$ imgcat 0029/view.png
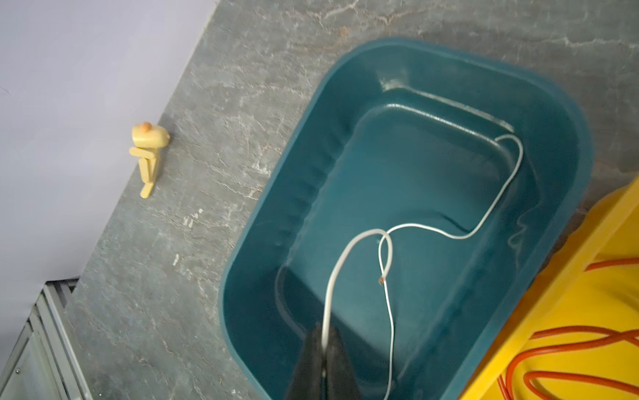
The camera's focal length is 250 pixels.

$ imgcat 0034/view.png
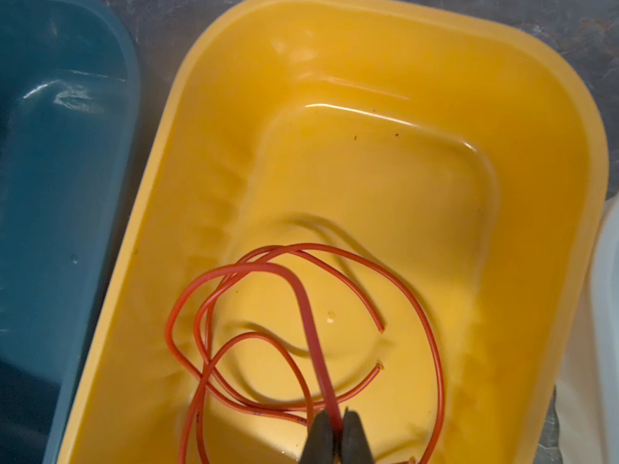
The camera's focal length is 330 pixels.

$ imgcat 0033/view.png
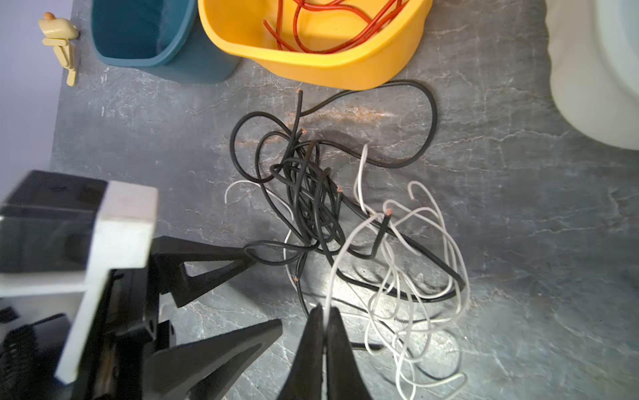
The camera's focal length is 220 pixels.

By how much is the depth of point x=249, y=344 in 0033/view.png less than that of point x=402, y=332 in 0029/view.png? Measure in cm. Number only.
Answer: 4.8
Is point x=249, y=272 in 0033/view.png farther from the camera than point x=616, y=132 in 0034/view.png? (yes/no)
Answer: Yes
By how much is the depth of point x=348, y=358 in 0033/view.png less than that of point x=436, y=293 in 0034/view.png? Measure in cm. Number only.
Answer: 10.0
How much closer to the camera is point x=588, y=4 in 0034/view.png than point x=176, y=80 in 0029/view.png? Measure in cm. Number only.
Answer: 22.6
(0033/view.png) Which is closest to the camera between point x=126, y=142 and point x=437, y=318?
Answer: point x=437, y=318
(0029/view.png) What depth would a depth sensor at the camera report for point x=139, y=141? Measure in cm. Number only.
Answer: 33.4
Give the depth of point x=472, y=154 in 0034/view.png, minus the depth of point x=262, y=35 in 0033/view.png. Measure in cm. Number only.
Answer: -3.6
